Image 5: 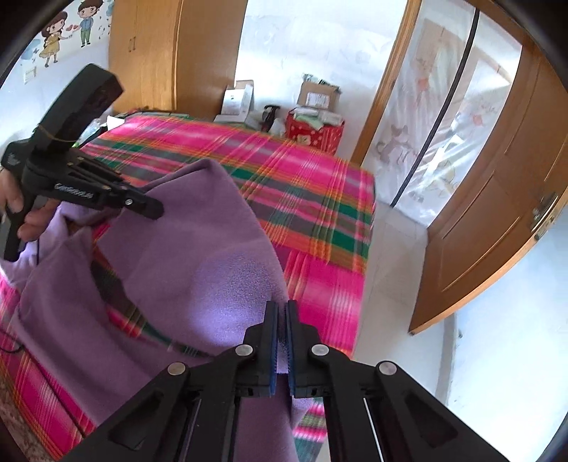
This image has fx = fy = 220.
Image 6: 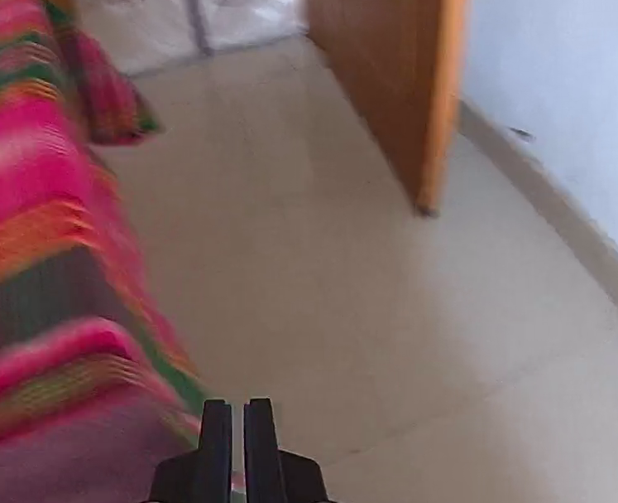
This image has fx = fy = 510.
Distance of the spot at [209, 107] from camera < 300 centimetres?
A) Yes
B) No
A
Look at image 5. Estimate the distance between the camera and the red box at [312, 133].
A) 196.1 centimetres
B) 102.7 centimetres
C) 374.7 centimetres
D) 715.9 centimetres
B
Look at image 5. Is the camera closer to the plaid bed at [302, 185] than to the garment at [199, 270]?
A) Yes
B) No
B
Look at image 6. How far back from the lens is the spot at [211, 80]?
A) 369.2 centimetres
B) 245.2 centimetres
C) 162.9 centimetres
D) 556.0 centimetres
C
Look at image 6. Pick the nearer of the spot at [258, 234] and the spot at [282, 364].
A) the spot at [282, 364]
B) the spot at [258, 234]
A
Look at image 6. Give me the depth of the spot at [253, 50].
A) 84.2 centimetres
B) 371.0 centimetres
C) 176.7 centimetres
C
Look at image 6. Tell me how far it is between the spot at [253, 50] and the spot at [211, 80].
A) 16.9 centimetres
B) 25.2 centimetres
B
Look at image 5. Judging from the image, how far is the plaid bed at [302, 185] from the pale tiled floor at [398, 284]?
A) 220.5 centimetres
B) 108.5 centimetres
B
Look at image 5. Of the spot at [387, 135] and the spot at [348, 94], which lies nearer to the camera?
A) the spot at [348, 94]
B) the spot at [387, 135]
A
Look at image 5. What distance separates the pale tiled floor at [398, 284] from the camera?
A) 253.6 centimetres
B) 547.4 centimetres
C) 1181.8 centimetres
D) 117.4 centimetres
D
